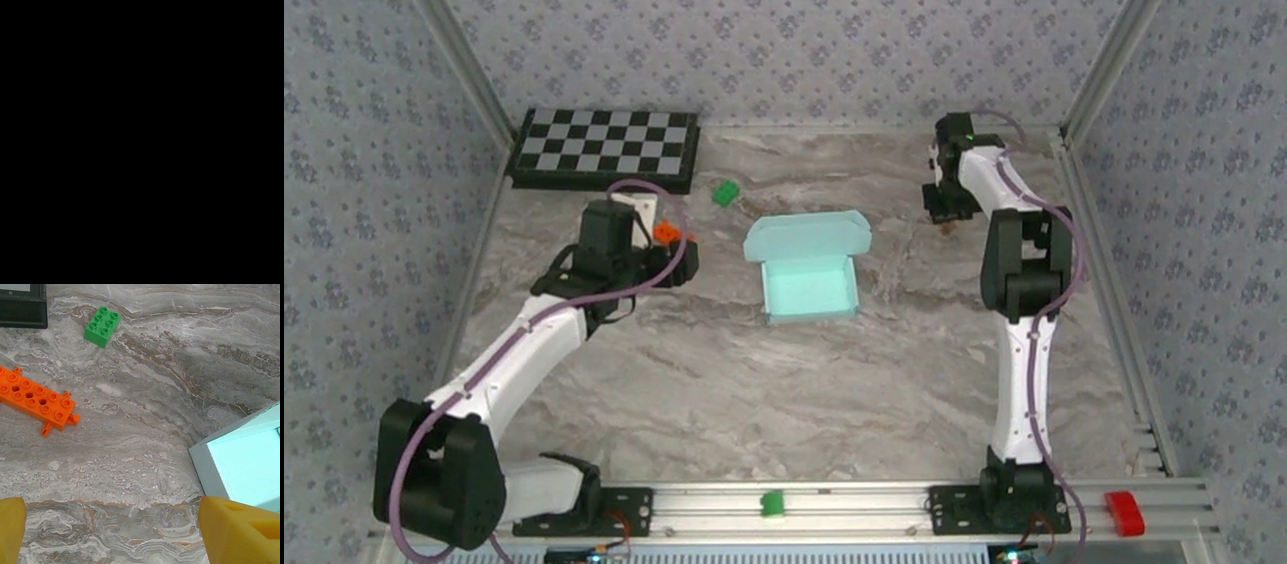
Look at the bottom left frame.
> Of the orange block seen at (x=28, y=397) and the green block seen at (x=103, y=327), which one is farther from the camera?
The green block.
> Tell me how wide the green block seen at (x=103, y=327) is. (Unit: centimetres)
Roughly 3.4 cm.
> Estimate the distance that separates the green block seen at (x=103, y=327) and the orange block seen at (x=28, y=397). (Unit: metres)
Roughly 0.135 m.
